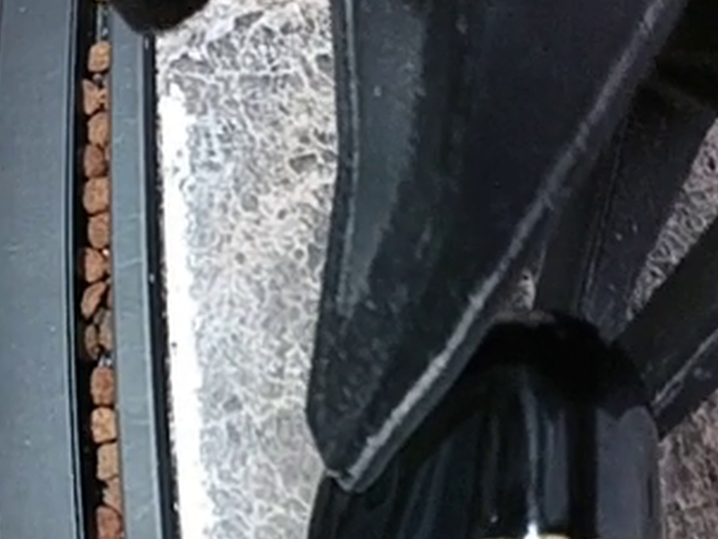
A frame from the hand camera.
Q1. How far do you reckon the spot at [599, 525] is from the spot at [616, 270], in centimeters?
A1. Roughly 4.3 cm in a straight line.

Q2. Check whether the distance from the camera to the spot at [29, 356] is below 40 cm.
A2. Yes.

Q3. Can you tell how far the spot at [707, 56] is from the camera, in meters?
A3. Roughly 0.091 m from the viewpoint.

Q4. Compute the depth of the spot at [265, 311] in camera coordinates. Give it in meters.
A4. Approximately 0.162 m.

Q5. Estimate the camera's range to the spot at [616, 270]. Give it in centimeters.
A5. The spot at [616, 270] sits about 10.0 cm away.

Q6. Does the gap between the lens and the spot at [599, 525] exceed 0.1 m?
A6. No.

